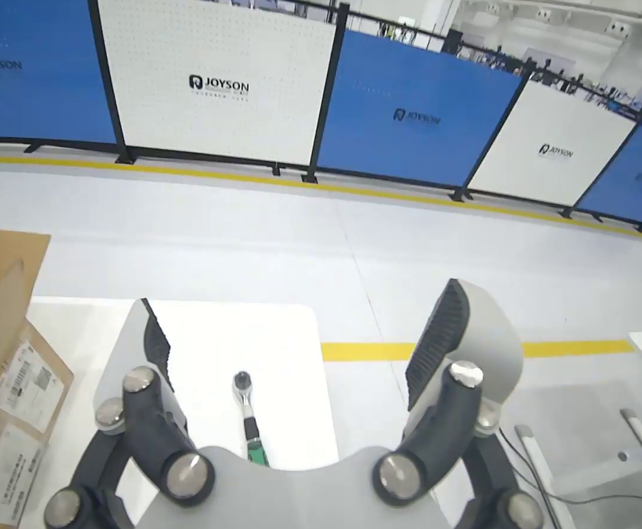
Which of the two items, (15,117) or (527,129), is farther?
(527,129)

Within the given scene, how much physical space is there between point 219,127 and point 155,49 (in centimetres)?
62.1

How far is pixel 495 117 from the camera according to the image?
92.55 inches

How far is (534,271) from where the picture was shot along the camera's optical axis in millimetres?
2117

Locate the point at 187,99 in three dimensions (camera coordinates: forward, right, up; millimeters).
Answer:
(1993, -971, 1180)

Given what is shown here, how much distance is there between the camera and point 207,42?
1.78 metres

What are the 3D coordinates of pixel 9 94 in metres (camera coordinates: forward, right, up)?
(1.669, -2.104, 1.161)

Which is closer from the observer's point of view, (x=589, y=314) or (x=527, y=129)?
(x=589, y=314)

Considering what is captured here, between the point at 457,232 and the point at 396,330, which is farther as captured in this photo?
the point at 457,232

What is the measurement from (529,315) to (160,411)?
213.1 centimetres

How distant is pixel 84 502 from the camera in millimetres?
58

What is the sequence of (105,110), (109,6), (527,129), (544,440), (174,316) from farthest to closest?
1. (527,129)
2. (105,110)
3. (109,6)
4. (544,440)
5. (174,316)

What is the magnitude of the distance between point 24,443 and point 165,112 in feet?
7.55

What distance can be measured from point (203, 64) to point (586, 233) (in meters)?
3.80

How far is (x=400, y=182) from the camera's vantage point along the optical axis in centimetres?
268.9

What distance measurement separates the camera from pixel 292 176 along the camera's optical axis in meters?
2.37

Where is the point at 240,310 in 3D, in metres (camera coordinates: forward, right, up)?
(0.569, -0.166, -0.100)

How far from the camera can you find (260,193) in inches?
80.98

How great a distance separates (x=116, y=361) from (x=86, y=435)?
0.45 m

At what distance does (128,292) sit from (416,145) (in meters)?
2.36

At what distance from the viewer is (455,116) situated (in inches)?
91.13

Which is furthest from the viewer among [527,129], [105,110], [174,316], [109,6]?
[527,129]

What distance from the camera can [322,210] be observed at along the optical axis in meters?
2.07
